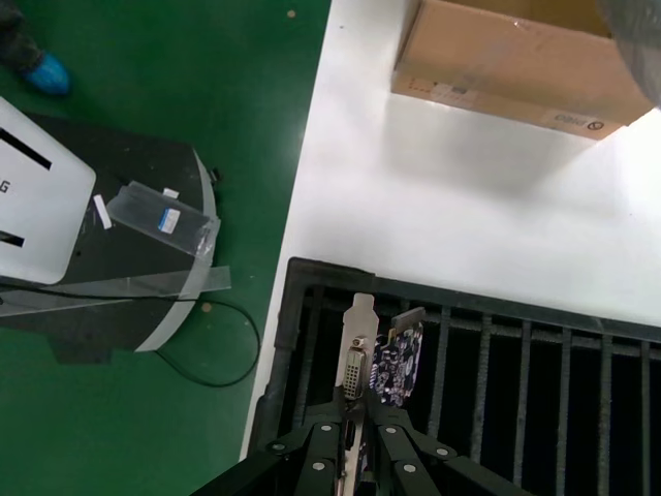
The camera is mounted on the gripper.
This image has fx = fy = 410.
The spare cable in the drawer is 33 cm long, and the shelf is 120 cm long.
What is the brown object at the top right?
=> It is a cardboard box.
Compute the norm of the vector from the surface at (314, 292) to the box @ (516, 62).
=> 0.341 meters
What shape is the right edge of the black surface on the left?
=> Curved, like an arc
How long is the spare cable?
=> The spare cable is 33 cm long.
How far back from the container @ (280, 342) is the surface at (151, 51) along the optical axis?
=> 0.999 meters
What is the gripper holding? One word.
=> Card
